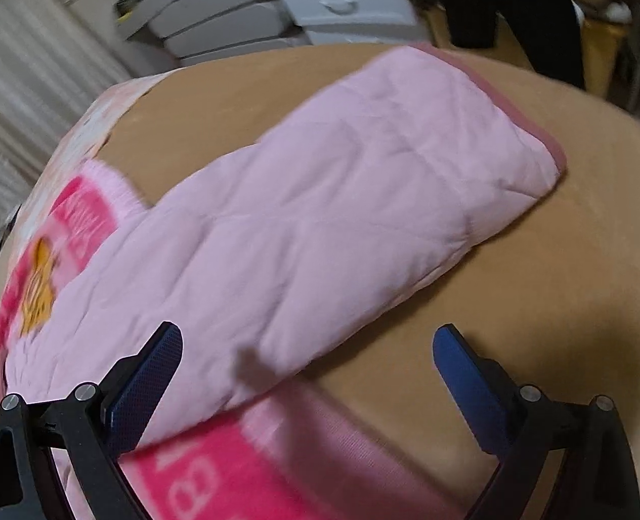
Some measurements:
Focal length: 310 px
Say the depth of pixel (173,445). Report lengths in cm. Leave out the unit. 13.8
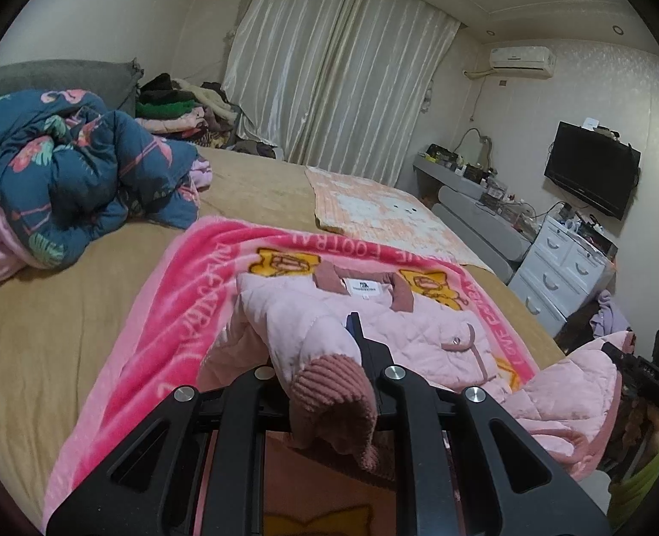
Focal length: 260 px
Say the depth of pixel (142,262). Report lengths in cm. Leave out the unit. 49.8
